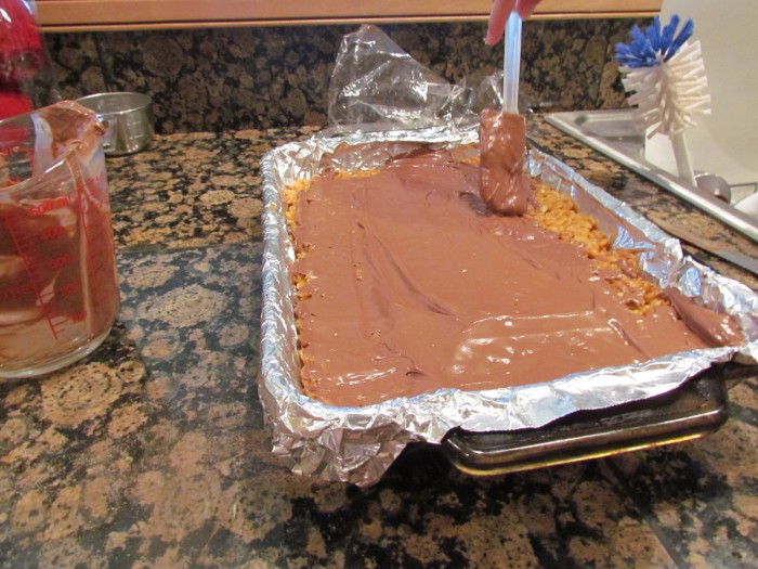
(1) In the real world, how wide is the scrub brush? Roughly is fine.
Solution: 8 centimetres
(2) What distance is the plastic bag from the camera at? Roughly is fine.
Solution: 93 centimetres
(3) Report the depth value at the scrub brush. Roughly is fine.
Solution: 83 centimetres
